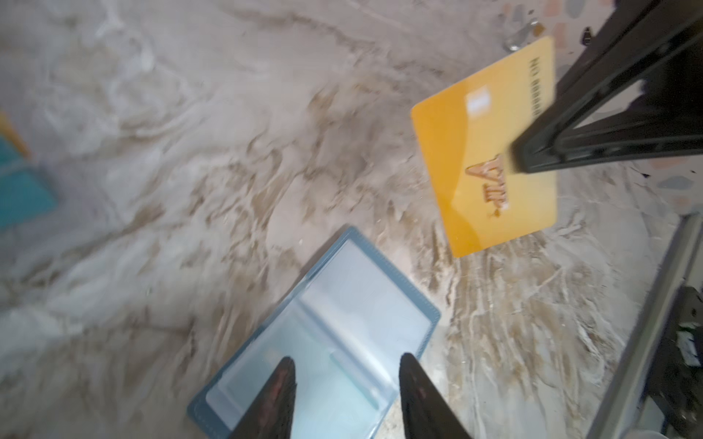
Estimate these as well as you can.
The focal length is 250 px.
Query: How far should you strafe to line up with the yellow credit card at pixel column 483, row 160 in centimeters? Round it.
Result: 6 cm to the right
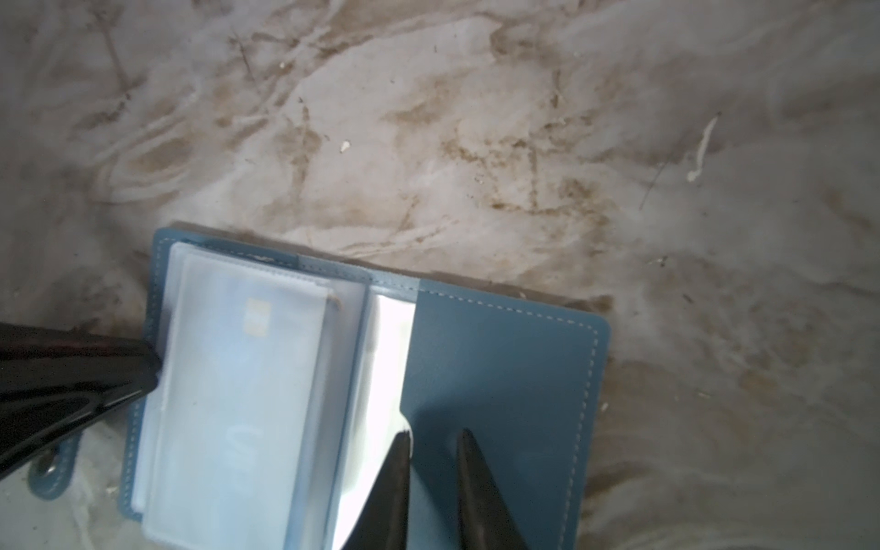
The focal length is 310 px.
Query: How far should you strafe to line up with the pale blue credit card at pixel column 256, row 318 in centimeters? Round it.
Result: 6 cm to the left
